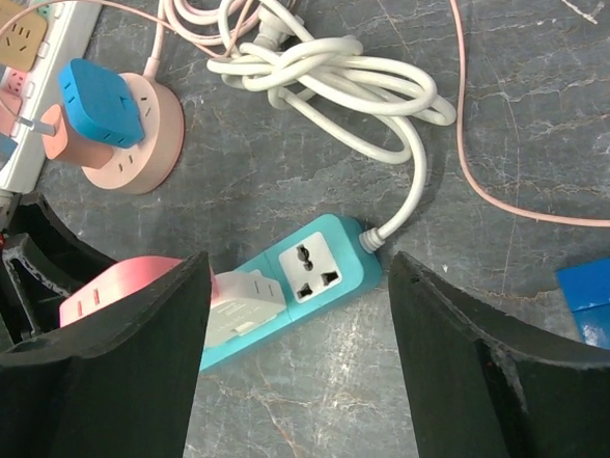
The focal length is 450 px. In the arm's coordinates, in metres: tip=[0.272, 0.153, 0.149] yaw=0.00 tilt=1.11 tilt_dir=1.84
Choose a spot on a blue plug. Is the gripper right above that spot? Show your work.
Blue plug: pixel (127, 135)
Where the gripper would land: (410, 270)
Gap right in the picture: about -0.196 m
Gap up in the picture: about 0.100 m
Picture right, in the arm's axes = (cos(yaw), sin(yaw)) = (cos(0.00), sin(0.00)) = (1.000, 0.000)
Picture up, in the arm's axes = (-sin(yaw), cos(yaw)) = (0.000, 1.000)
Move = gap right * picture right + gap up * picture up = -0.196 * (1.000, 0.000) + 0.100 * (0.000, 1.000) = (-0.196, 0.100) m
New position = tip + move = (0.272, 0.153) + (-0.196, 0.100) = (0.076, 0.253) m
Length of the move = sqrt((-0.196)^2 + 0.100^2) = 0.220 m
Lined up (within 0.02 m)? 0.220 >= 0.02, so no
